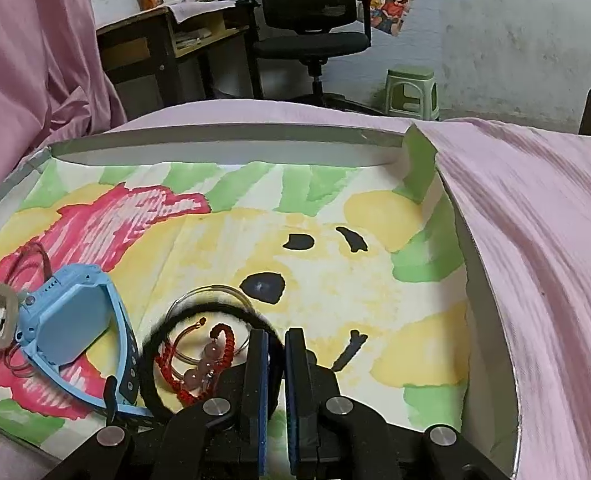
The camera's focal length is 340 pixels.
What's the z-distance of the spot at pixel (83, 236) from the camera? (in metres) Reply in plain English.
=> The distance between the lens and the spot at pixel (83, 236) is 0.205 m.
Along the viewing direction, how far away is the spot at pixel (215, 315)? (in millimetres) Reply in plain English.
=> The camera sees the spot at pixel (215, 315) at a depth of 159 mm.
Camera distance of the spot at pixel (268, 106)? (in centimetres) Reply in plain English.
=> Along the camera's viewing axis, the spot at pixel (268, 106) is 41.7 cm out.
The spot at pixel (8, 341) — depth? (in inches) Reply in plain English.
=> From the viewpoint of this photo, the spot at pixel (8, 341) is 4.6 in away.
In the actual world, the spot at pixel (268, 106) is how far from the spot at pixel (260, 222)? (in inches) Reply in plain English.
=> A straight line from the spot at pixel (268, 106) to the spot at pixel (260, 222) would be 10.3 in long.
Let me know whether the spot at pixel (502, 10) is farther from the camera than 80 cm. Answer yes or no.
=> yes
